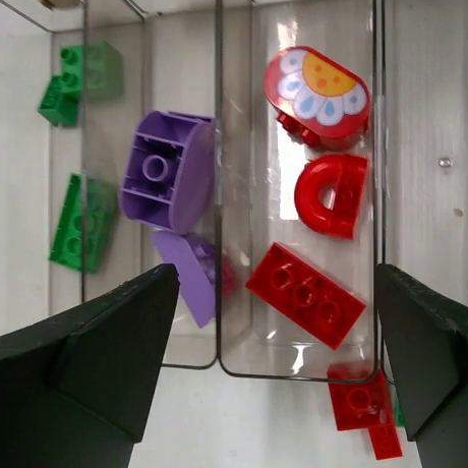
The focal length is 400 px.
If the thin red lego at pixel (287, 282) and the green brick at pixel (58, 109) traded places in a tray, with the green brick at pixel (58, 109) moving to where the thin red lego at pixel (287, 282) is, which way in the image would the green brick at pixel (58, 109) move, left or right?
Right.

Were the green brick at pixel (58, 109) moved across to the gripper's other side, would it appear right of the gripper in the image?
Yes.

